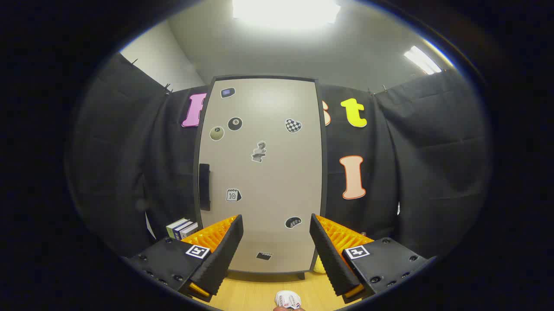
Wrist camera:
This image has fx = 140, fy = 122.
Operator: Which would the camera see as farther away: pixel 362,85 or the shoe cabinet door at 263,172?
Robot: pixel 362,85
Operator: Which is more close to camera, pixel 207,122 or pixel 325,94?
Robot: pixel 207,122
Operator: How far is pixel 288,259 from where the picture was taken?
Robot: 36.5 cm
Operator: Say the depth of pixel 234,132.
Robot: 38.5 cm
